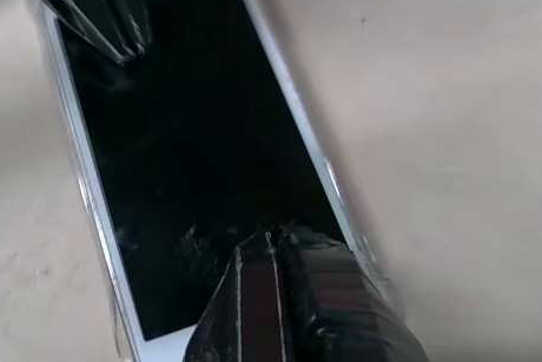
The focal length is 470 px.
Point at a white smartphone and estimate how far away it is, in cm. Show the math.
Location: (198, 152)
Edge pixels: (84, 198), (306, 108)
Apparent size = sqrt((306 - 84)^2 + (198 - 108)^2) = 240 px
Physical size: about 5.9 cm
Depth = focal length * physical size / apparent size = 470 * 5.9 / 240 = 11.6 cm
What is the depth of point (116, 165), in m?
0.113
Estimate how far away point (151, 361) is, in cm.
10.2
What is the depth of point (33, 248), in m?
0.116
